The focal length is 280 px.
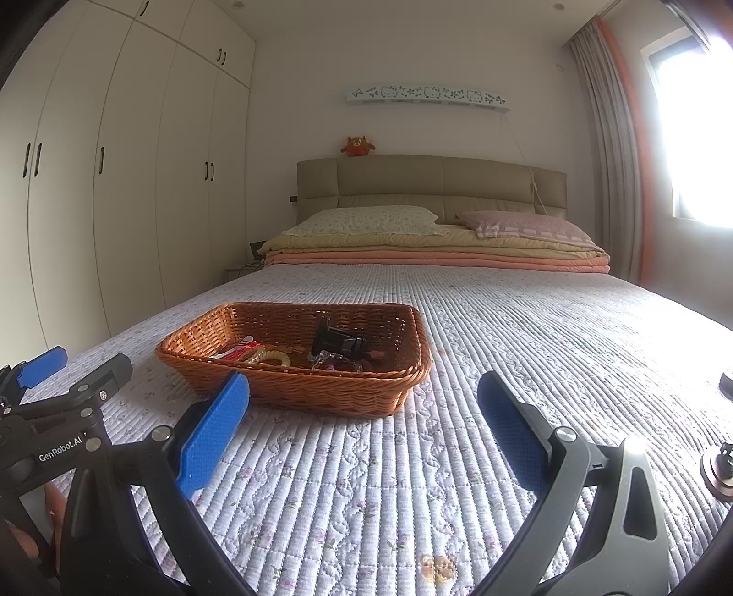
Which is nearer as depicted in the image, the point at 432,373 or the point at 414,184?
the point at 432,373

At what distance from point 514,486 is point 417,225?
1166mm

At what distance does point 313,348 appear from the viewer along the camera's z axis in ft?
1.024

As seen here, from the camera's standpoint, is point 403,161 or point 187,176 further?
point 403,161

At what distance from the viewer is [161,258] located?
119.4 centimetres

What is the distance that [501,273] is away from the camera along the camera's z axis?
1.011 metres

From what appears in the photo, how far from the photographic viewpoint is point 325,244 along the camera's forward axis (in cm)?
123.6

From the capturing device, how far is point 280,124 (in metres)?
1.798

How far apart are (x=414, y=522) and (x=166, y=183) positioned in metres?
1.679

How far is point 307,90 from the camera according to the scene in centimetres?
169.6

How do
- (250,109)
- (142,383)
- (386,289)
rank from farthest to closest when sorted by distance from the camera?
(250,109), (386,289), (142,383)

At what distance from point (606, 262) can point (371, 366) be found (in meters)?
1.478

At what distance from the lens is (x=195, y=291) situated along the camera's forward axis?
4.925ft

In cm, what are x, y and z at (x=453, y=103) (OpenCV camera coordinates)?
(62.0, -137.4, 157.9)

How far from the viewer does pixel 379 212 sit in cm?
130.0

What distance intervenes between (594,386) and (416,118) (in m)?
1.971

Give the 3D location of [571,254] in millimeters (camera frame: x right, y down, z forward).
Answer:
(997, -214, 1095)
